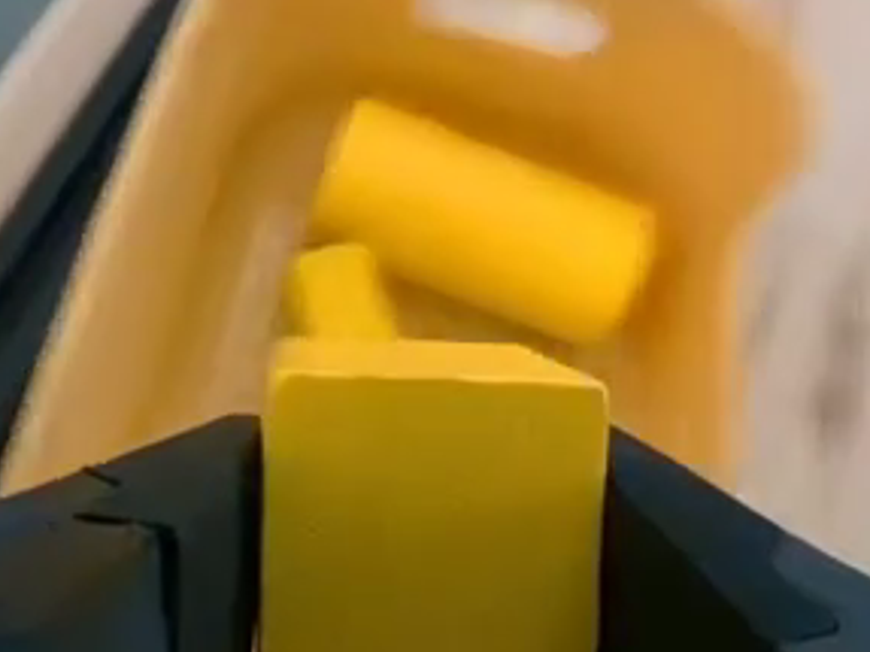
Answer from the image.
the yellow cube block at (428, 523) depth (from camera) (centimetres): 8.4
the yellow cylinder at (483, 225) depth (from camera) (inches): 7.0
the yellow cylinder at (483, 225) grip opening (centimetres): 2.9
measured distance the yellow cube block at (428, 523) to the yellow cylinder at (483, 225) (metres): 0.101
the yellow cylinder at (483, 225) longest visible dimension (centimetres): 6.1
